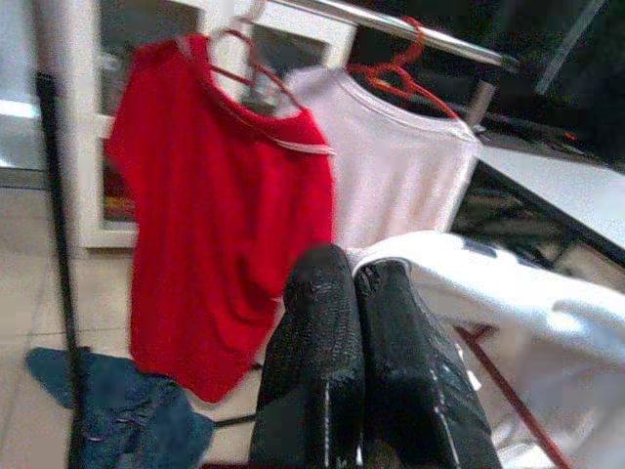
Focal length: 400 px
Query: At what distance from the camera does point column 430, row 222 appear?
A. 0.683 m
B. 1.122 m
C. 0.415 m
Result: A
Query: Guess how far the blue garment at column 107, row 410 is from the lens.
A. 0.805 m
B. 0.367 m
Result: A
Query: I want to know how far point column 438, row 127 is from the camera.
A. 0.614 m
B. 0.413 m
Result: A
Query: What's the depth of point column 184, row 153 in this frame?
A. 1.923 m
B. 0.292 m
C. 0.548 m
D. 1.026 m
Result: C
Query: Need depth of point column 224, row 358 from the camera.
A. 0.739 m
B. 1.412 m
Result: A
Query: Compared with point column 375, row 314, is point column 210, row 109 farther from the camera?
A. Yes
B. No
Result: A
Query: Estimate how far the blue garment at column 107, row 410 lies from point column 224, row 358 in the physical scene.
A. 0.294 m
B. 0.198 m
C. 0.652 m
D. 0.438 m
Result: A
